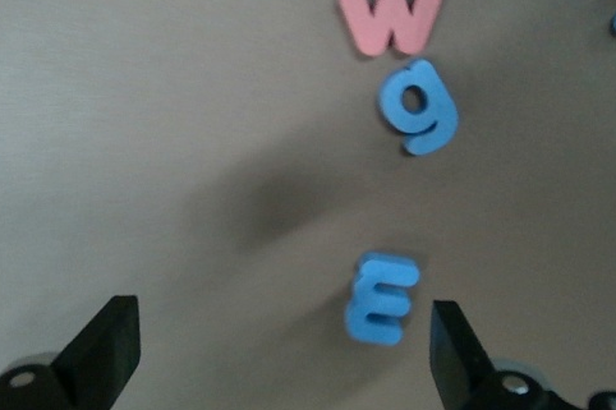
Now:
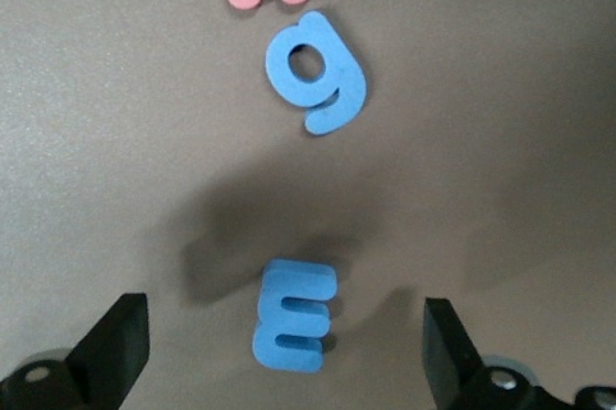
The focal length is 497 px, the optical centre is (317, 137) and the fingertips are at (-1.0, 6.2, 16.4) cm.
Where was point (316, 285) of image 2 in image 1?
[402, 274]
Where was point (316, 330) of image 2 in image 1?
[399, 310]
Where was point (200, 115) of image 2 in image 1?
[319, 133]
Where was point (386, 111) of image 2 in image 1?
[469, 140]
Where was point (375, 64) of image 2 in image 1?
[466, 103]
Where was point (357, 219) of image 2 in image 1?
[438, 222]
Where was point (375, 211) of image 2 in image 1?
[452, 217]
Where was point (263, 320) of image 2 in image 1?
[356, 301]
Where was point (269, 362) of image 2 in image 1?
[358, 335]
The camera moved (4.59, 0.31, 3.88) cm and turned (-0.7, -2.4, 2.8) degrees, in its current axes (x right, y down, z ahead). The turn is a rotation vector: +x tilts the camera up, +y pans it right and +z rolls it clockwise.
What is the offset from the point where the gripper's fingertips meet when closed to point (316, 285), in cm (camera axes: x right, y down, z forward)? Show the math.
In image 1: (402, 274)
Lens distortion: small
With the camera's turn undone = (402, 274) rotated by (0.7, 2.4, -2.8) degrees = (430, 264)
Parallax in x = 430 - 316 = 114 px
Pixels from centre = 430 - 317 = 113 px
Depth = (focal length × move right - pixels from centre × move ahead) / parallax = (497 × 4.59 - 113 × 3.88) / 114 = (2281.23 - 438.44) / 114 = 1842.79 / 114 = 16.2 cm
Right of the camera = (x - centre x) × depth / focal length = (316 - 317) × 16.2 / 497 = 0.0 cm
Down from the camera = (y - centre y) × depth / focal length = (285 - 137) × 16.2 / 497 = 4.8 cm
From the fingertips = (right, down, depth) - fingertips = (0.0, 4.8, 16.2) - (-1.0, 6.2, 16.4) = (1.0, -1.4, -0.2) cm
Between the fingers? maybe
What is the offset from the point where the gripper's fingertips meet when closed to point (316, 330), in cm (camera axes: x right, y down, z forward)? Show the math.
In image 1: (399, 310)
Lens distortion: small
With the camera's turn undone = (399, 310) rotated by (0.7, 2.4, -2.8) degrees = (428, 300)
Parallax in x = 428 - 316 = 112 px
Pixels from centre = 428 - 317 = 111 px
Depth = (focal length × move right - pixels from centre × move ahead) / parallax = (497 × 4.59 - 111 × 3.88) / 112 = (2281.23 - 430.68) / 112 = 1850.55 / 112 = 16.5 cm
Right of the camera = (x - centre x) × depth / focal length = (316 - 317) × 16.5 / 497 = 0.0 cm
Down from the camera = (y - centre y) × depth / focal length = (330 - 137) × 16.5 / 497 = 6.4 cm
From the fingertips = (right, down, depth) - fingertips = (0.0, 6.4, 16.5) - (-1.0, 6.2, 16.4) = (1.0, 0.2, 0.1) cm
Between the fingers? yes
